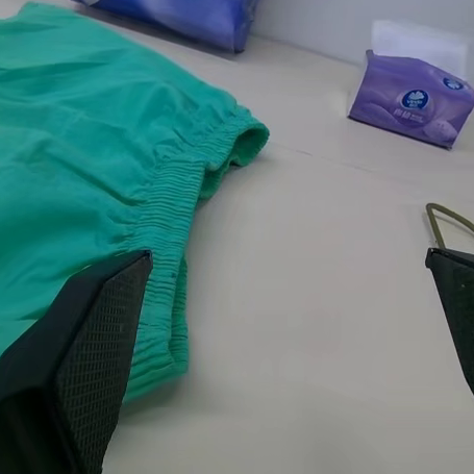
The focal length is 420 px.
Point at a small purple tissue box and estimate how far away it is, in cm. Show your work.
Location: (409, 98)
Edge pixels: (363, 82), (468, 115)
Apparent span = sqrt((468 - 363)^2 + (115 - 82)^2) = 110 px
Real span ≈ 12.2 cm
Depth = focal length * real span / apparent span = 420 * 12.2 / 110 = 46.6 cm
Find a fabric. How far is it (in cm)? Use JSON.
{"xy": [73, 148], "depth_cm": 21.8}
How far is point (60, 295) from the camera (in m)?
0.073
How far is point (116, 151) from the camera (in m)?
0.241
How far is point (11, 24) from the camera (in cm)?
36.5
